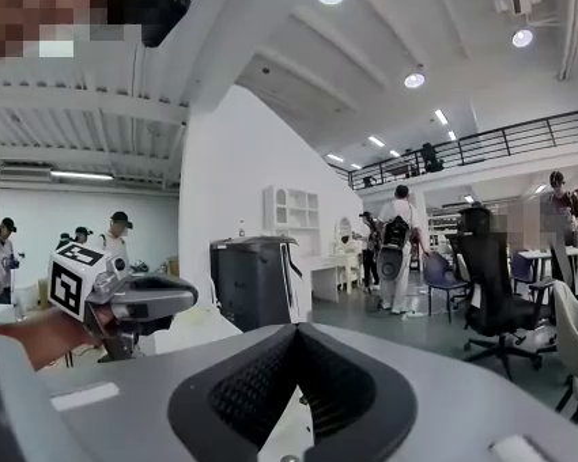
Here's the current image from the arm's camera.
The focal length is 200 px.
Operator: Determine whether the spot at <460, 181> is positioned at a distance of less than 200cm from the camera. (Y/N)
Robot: N
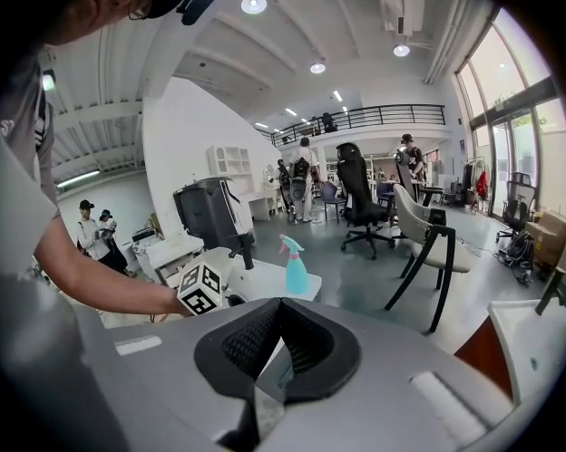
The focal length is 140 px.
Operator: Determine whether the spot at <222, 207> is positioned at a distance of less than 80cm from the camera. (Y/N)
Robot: N
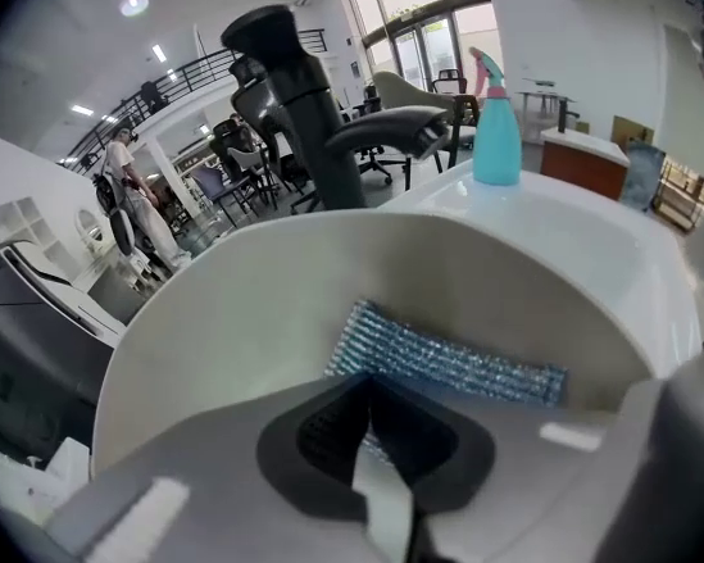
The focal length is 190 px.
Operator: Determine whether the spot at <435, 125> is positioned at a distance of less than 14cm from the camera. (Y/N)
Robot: Y
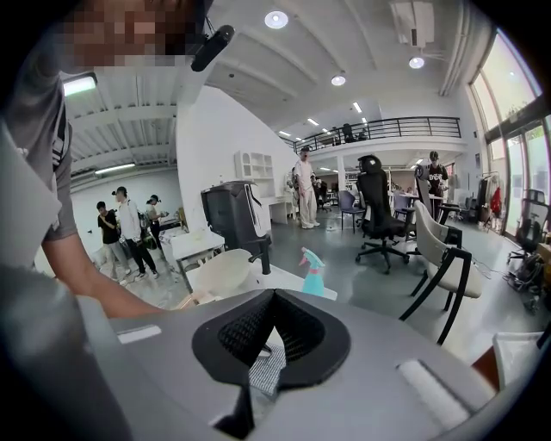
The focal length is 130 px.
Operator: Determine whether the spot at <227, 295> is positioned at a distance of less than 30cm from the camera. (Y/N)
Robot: N
